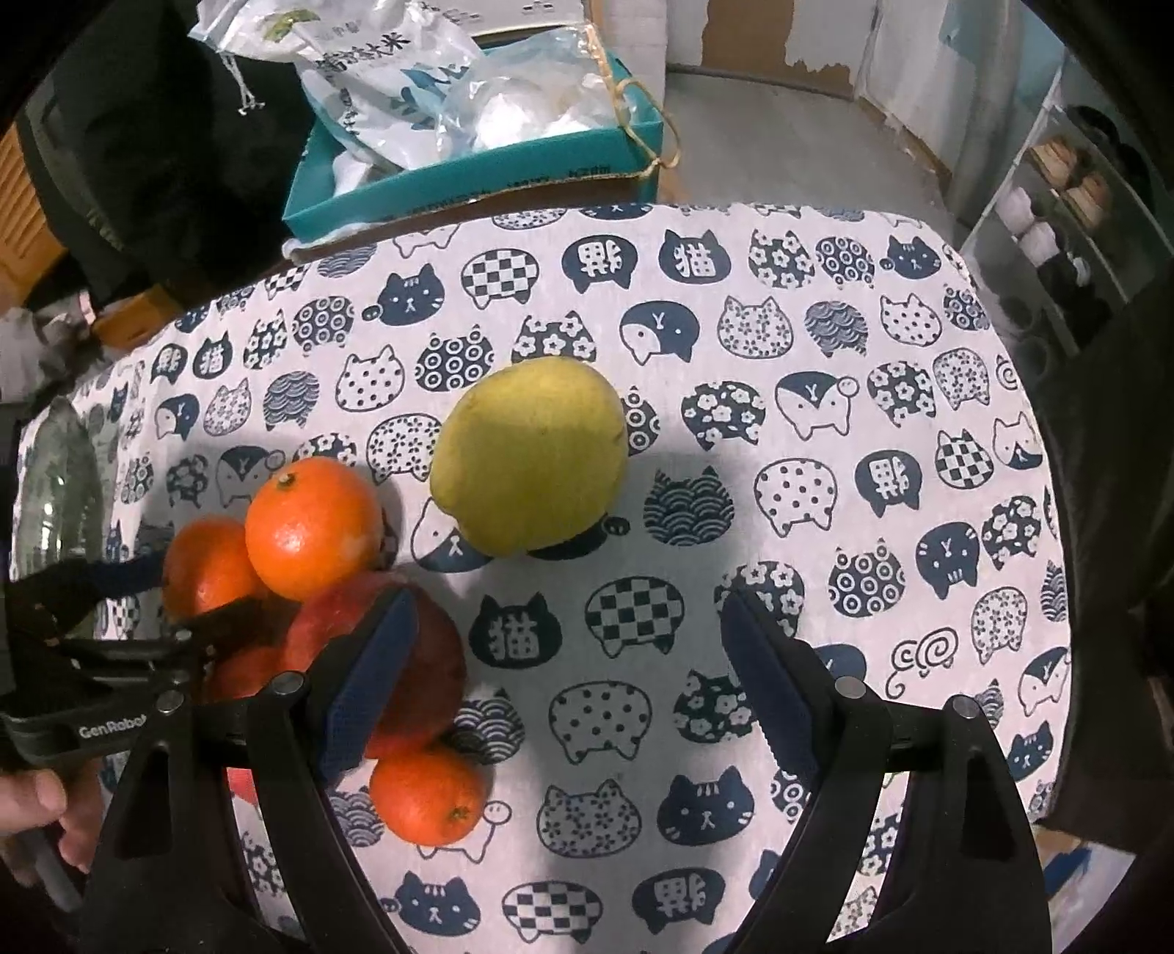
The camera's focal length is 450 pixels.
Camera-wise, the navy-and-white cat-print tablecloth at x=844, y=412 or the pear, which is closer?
The pear is nearer.
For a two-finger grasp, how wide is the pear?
About 77 millimeters, judging by the image.
